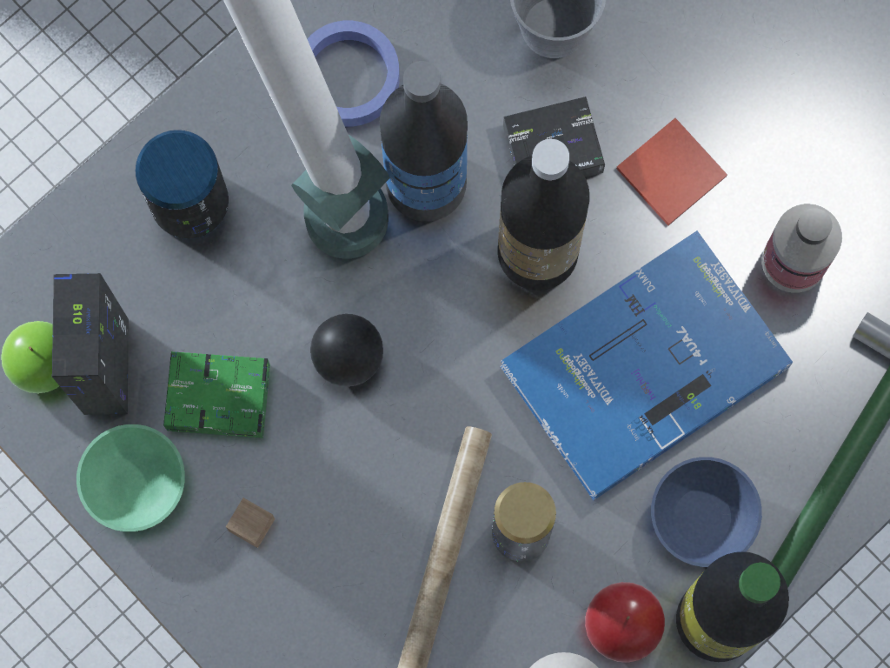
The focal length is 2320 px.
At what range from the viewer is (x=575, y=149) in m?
2.159

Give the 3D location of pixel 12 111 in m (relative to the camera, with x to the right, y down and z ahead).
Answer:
(-0.556, -0.286, 2.978)

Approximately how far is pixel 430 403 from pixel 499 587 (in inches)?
7.13

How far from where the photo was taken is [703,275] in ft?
7.002

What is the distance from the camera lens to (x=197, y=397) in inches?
82.98

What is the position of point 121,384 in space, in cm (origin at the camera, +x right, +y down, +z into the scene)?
(-29.3, 4.6, 209.6)

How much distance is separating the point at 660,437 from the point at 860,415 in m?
0.186

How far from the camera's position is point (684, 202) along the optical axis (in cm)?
216.8

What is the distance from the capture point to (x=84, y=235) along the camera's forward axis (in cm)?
217.2

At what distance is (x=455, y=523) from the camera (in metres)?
2.085

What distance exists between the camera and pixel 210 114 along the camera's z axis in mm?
2197

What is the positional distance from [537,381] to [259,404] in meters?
0.254

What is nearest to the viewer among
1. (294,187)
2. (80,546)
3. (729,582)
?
(729,582)

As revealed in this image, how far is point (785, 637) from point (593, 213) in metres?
0.857

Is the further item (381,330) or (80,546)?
(80,546)

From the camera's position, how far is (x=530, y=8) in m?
2.212

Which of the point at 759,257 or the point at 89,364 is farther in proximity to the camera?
the point at 759,257
